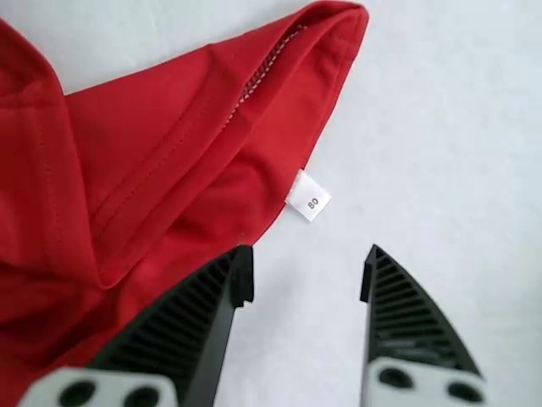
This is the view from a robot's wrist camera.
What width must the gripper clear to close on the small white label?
about 0.6 in
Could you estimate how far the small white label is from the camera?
about 6.3 in
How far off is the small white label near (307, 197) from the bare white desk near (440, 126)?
about 2.4 in
